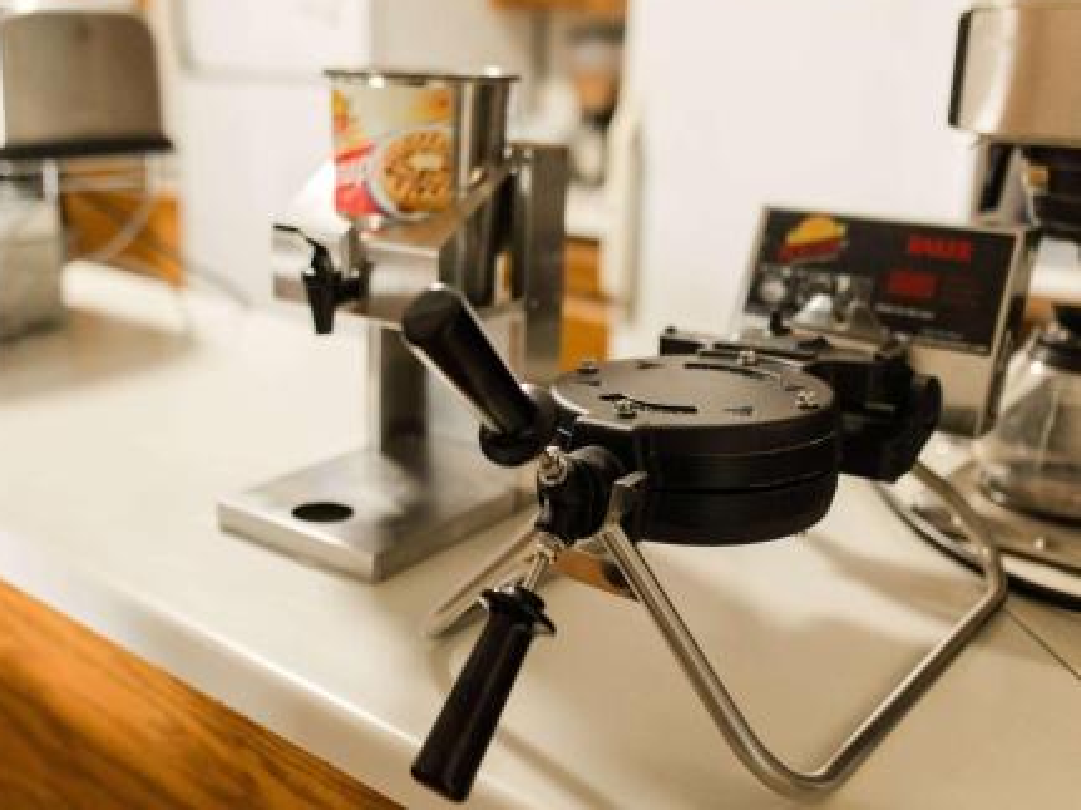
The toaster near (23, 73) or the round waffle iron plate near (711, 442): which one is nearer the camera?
the round waffle iron plate

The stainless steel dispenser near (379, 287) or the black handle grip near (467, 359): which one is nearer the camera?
the black handle grip

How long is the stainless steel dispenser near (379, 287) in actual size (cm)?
42.3 cm

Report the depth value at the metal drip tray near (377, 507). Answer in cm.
155.8 cm

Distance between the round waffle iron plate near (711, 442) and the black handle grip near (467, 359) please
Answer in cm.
17.3 cm

